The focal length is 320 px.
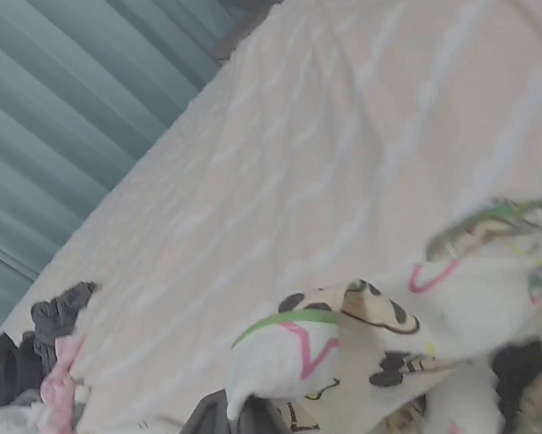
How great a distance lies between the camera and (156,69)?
123.7 centimetres

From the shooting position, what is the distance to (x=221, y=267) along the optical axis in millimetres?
382

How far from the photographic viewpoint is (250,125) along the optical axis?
1.711 feet

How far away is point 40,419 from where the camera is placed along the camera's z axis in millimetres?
353

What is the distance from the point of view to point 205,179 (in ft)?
1.722

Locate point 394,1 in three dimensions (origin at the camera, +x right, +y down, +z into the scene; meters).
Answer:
(0.137, -0.227, 0.301)

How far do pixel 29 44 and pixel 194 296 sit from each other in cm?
129.6

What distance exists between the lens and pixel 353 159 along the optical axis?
1.035 ft

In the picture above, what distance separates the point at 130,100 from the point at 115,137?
171mm

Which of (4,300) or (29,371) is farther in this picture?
(4,300)

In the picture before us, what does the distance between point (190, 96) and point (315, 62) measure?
107.6 cm

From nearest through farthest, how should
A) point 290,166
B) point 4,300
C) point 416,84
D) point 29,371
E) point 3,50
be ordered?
1. point 416,84
2. point 290,166
3. point 29,371
4. point 3,50
5. point 4,300

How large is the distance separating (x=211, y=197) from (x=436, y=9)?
37.9cm

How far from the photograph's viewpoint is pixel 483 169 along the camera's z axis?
8.46 inches

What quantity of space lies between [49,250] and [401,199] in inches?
63.58

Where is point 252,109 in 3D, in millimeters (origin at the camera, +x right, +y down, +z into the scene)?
(-29, -181, 531)

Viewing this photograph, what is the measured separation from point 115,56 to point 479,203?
1.374 metres

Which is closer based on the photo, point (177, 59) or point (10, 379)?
point (10, 379)

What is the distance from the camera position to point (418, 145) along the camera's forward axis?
257mm

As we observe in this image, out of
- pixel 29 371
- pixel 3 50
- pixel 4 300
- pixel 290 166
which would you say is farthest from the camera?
pixel 4 300

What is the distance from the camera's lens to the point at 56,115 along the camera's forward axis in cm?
113.2

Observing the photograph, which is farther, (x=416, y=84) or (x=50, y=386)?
(x=50, y=386)

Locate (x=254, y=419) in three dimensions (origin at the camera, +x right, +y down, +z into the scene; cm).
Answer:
(-0.3, 5.0, 7.2)
